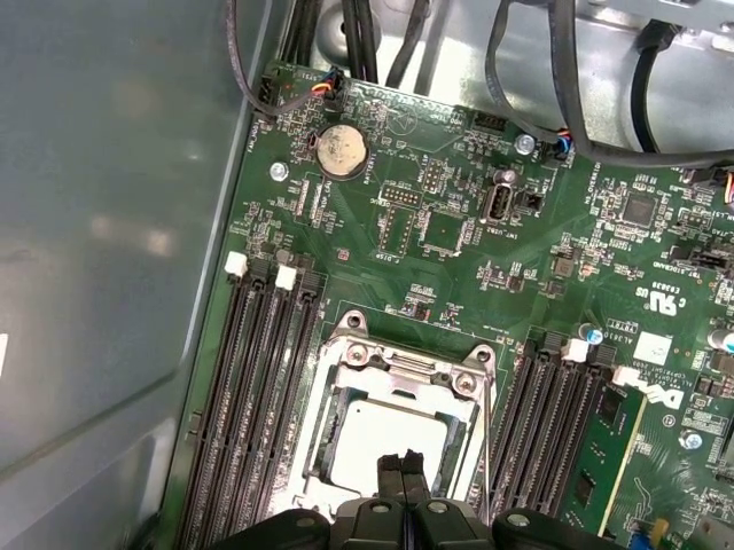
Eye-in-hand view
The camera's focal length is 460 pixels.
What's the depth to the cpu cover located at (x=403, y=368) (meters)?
0.187 meters.

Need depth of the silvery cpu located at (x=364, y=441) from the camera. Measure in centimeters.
18.6 centimeters.

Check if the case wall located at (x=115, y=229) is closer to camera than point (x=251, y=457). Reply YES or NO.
YES.

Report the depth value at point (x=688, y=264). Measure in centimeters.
18.2 centimeters.

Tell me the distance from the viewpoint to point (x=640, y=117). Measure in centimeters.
18.2 centimeters.

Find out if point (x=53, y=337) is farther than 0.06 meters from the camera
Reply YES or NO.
YES.

